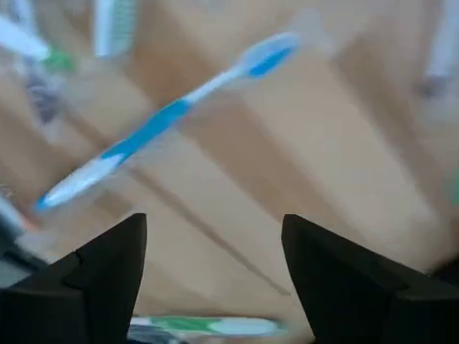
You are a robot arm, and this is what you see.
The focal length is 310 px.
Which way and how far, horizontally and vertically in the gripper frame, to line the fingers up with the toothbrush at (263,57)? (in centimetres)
3.3 to the right and 5.5 up

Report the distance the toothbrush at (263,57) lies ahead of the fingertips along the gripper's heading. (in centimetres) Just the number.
9.1

